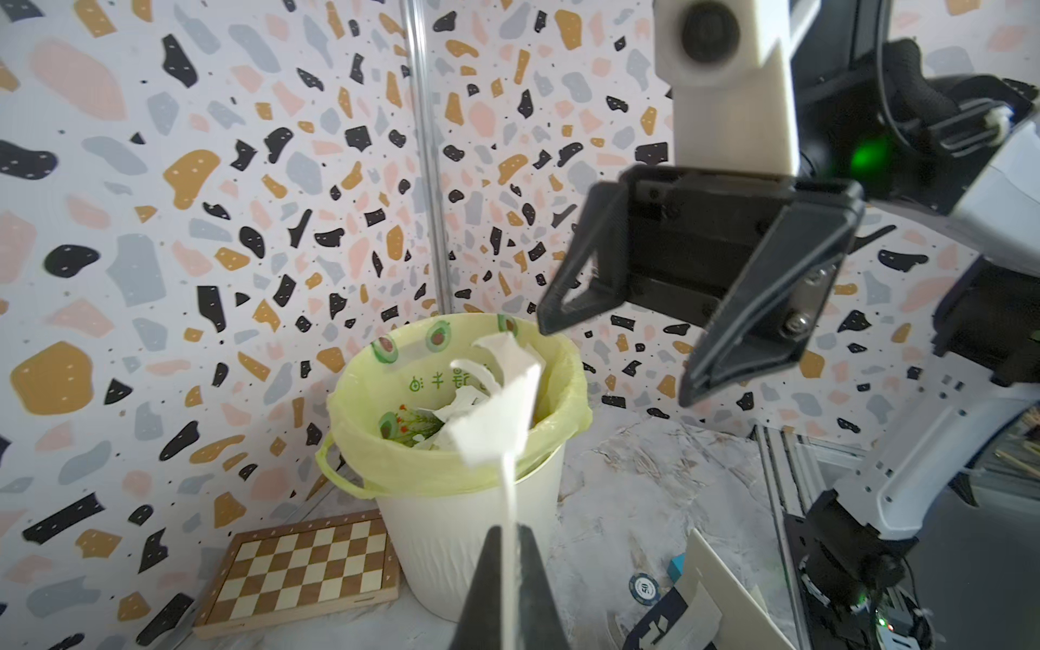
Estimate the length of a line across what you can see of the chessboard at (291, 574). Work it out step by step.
Physical span ≈ 13.2 cm
Endpoints: (281, 526), (301, 619)
Span in pixels = sqrt((301 - 281)^2 + (619 - 526)^2) = 95 px
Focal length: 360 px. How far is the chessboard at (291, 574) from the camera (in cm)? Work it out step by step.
Distance = focal length * physical span / span in pixels = 360 * 13.2 / 95 = 50.0 cm
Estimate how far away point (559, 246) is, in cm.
76.5
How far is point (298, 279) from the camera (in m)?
0.58
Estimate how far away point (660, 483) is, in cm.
63.4
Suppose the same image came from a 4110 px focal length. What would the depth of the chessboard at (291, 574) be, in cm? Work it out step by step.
Distance = focal length * physical span / span in pixels = 4110 * 13.2 / 95 = 571.1 cm
